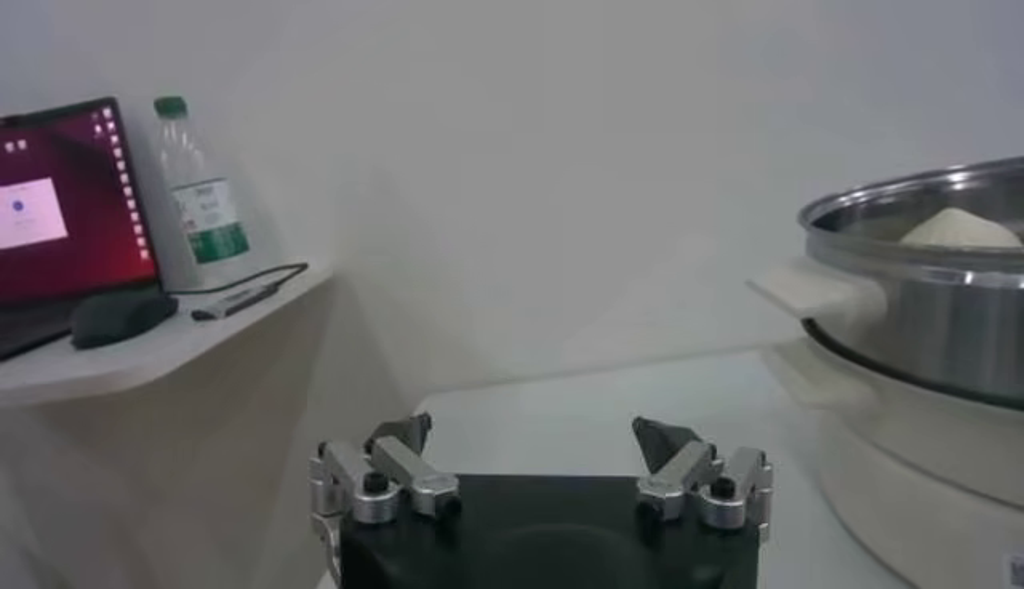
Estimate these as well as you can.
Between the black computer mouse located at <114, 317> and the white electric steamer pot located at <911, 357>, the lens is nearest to the white electric steamer pot.
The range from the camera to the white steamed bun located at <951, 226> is 37.7 cm.
